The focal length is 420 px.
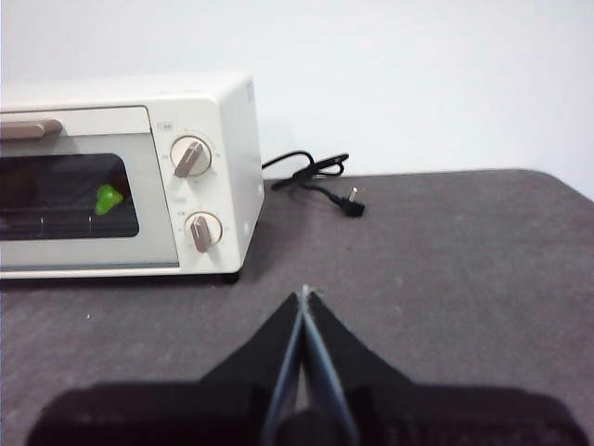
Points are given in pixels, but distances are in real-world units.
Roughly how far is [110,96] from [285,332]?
359 mm

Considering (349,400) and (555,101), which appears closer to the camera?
(349,400)

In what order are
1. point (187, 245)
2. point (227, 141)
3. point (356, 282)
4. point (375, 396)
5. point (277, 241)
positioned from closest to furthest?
point (375, 396), point (227, 141), point (187, 245), point (356, 282), point (277, 241)

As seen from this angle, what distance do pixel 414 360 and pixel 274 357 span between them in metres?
0.293

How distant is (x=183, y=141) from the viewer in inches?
14.90

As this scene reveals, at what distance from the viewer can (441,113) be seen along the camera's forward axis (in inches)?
28.73

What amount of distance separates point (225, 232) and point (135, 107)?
0.461 ft

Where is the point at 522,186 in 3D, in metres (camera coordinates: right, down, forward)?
(0.364, -0.059, 0.701)

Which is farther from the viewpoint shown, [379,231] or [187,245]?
[379,231]

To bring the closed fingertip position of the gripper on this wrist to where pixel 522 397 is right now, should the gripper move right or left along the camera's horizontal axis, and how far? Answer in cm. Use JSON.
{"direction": "right", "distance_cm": 3.0}

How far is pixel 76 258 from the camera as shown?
440 millimetres

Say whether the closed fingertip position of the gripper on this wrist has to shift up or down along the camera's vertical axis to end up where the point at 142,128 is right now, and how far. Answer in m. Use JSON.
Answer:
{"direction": "up", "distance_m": 0.109}

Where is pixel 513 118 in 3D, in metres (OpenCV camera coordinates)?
(0.363, -0.179, 0.730)

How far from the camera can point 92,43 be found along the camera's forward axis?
0.685 meters

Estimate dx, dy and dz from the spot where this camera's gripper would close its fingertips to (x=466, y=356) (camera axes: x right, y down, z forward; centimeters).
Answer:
(13.6, 8.7, 22.0)

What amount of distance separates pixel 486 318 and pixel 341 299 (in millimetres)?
139

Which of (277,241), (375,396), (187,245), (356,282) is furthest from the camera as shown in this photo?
(277,241)

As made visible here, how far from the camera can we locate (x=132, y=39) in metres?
0.682

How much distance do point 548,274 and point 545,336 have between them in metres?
0.112

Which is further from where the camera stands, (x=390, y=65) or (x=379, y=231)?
(x=390, y=65)

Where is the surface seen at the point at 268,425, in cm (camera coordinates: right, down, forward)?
(-0.6, 3.6, 7.5)

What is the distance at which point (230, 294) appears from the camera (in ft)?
1.477

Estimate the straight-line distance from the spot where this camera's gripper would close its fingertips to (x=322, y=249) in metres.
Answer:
0.400

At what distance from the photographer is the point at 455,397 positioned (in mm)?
56

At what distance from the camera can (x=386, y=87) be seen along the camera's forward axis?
71.2cm

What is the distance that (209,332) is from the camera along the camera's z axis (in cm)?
39.4

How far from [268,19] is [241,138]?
1.029 ft
